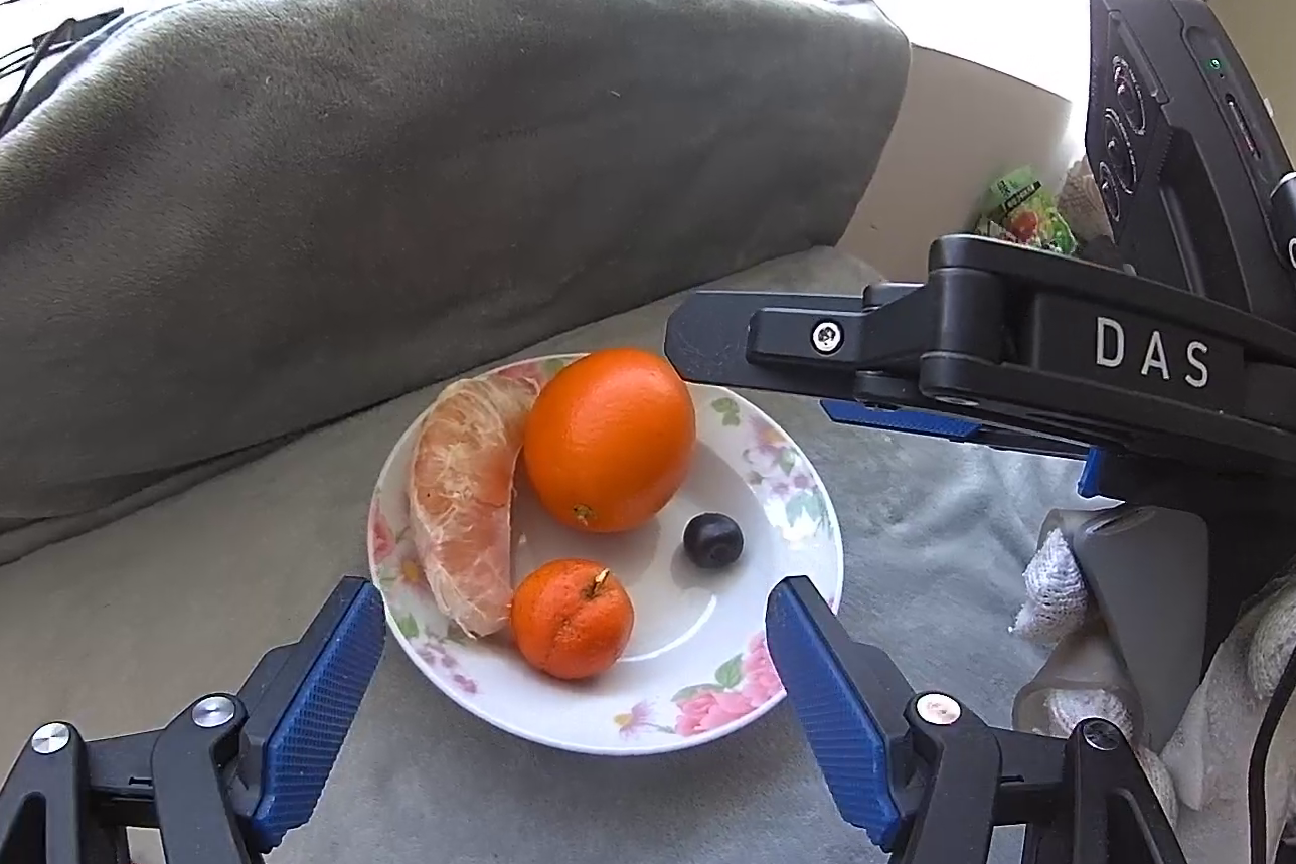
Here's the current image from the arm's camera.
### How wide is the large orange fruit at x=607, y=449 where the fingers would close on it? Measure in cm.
around 6.3 cm

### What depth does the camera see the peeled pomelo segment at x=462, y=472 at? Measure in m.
around 0.209 m

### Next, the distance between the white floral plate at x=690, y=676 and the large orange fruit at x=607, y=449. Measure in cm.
around 8.5 cm

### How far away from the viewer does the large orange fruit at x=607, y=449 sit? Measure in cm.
around 21.5 cm

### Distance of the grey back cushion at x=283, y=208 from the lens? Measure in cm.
around 19.1 cm

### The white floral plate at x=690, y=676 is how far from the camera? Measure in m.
around 0.198 m

